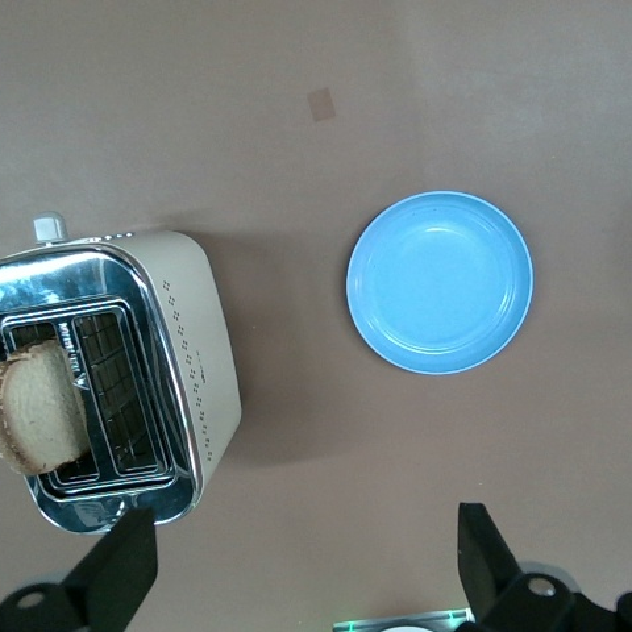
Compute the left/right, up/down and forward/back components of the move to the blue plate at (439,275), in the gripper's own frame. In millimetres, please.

115 mm right, 77 mm up, 403 mm forward

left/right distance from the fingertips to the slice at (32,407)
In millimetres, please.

229 mm left

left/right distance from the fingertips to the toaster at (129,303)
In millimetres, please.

155 mm left

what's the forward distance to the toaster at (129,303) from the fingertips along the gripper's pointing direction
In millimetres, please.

236 mm

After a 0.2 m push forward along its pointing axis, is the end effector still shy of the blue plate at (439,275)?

yes

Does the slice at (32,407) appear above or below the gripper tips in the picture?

above

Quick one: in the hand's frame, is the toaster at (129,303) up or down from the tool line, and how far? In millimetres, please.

56 mm up

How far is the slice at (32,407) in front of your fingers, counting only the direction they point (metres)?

0.224 m

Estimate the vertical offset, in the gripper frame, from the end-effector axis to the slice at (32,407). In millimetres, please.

24 mm down

